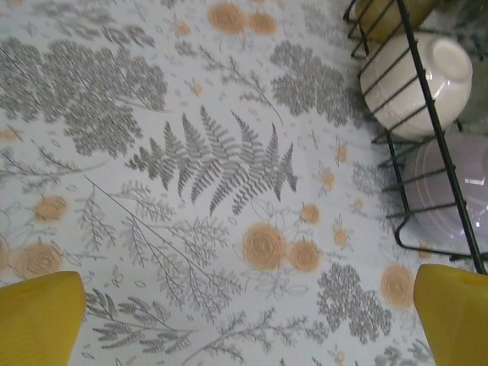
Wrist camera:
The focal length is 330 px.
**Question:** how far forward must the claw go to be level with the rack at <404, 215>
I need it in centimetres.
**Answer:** 21.0 cm

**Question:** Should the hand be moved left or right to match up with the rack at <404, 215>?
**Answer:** Right

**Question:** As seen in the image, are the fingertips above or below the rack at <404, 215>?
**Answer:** Below

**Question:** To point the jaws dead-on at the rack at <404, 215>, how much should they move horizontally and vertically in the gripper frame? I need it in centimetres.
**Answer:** 16.5 cm right / 12.3 cm down

